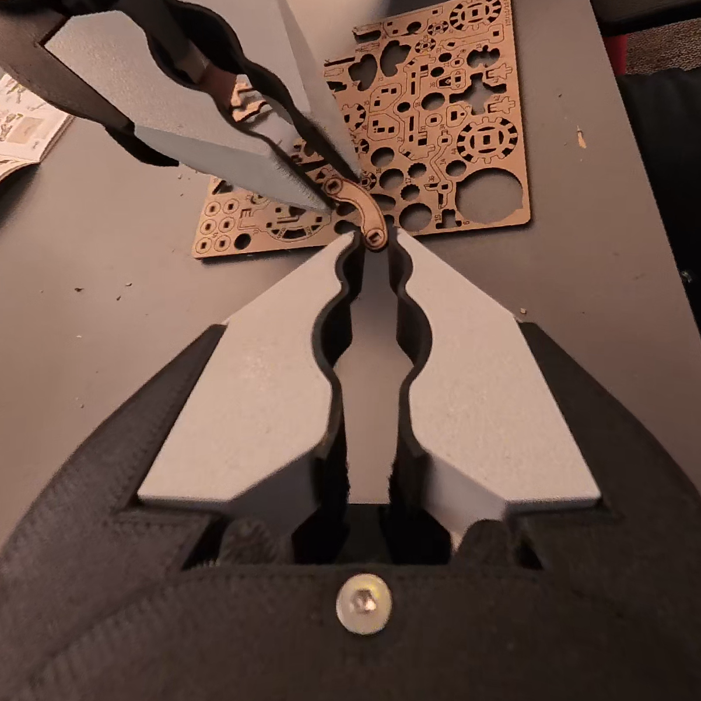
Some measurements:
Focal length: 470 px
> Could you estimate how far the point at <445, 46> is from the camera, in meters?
Approximately 0.247m.
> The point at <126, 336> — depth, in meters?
About 0.269m from the camera.
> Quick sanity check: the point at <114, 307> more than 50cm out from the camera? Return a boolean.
False
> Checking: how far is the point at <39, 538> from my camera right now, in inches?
2.7in from the camera.
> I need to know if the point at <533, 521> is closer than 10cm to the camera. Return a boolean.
True
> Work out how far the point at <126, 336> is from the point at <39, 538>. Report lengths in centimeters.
approx 22.1cm
